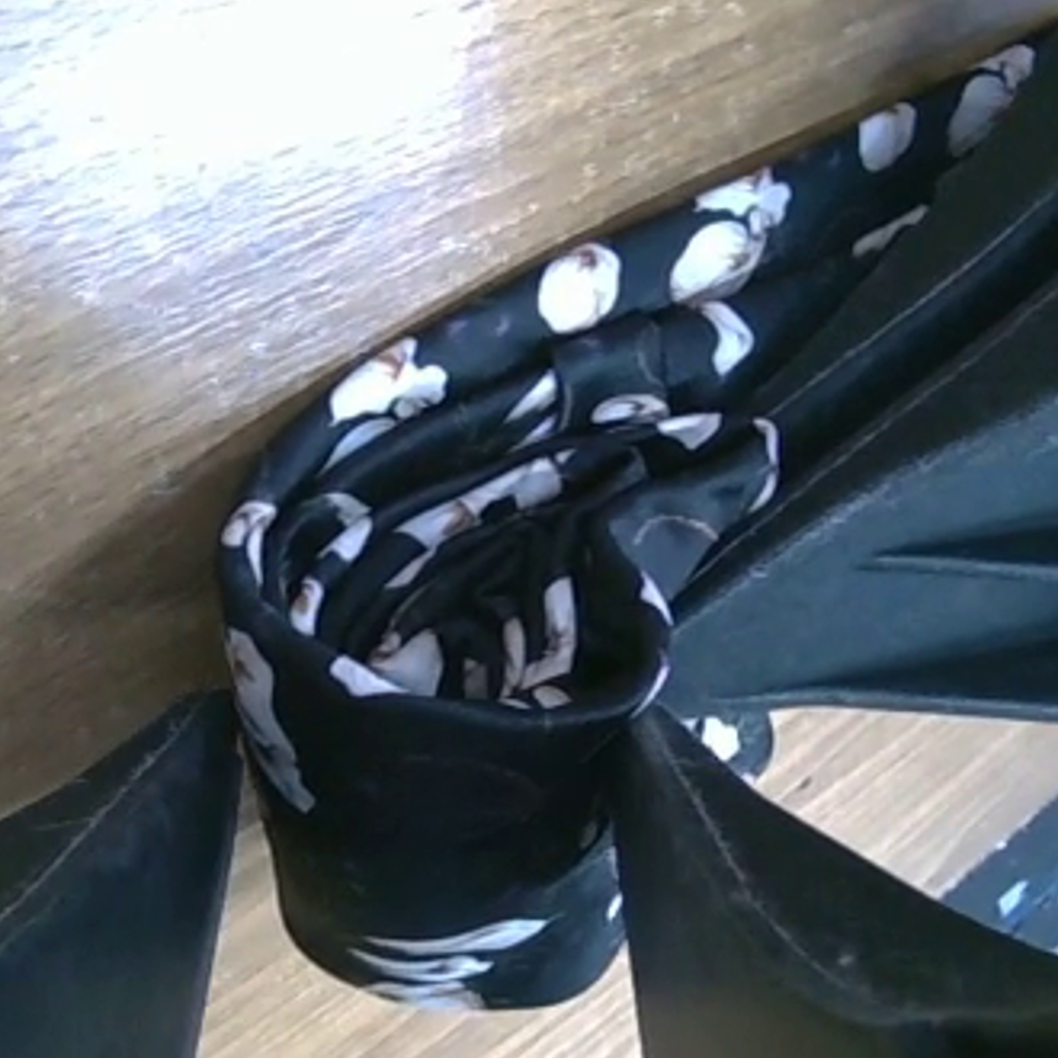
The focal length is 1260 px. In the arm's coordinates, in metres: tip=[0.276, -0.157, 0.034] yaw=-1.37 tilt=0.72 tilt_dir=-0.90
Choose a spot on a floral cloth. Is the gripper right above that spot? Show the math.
Floral cloth: pixel (466, 537)
Where the gripper would land: (416, 718)
Offset right in the image ≈ 0.011 m
Offset up in the image ≈ 0.019 m
Image right, in the arm's axes = (cos(yaw), sin(yaw)) = (cos(-1.37), sin(-1.37)) = (0.199, -0.980)
Image up, in the arm's axes = (-sin(yaw), cos(yaw)) = (0.980, 0.199)
Move = offset right × image right + offset up × image up = 0.011 × (0.199, -0.980) + 0.019 × (0.980, 0.199) = (0.021, -0.007) m
Goal = tip + move = (0.276, -0.157) + (0.021, -0.007) = (0.297, -0.164) m
Distance to move = √(0.021² + (-0.007)²) = 0.022 m
Lined up (within 0.02 m)? 0.022 ≥ 0.02, so no
